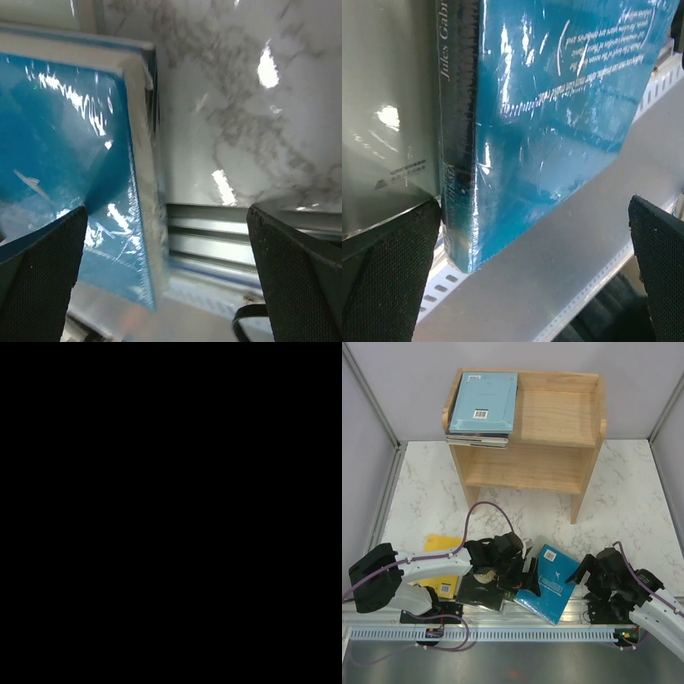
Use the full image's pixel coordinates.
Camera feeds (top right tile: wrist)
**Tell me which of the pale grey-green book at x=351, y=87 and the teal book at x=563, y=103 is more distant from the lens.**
The teal book, by depth.

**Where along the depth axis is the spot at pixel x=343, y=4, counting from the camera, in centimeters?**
About 8.2 cm from the camera.

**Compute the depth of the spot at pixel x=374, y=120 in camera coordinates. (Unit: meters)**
Its depth is about 0.105 m.

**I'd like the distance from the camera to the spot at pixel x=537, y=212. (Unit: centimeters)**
I'd say 17.4 cm.

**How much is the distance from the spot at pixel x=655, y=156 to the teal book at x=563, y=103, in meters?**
About 0.317 m.

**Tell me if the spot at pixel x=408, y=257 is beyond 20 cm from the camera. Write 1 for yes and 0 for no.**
0

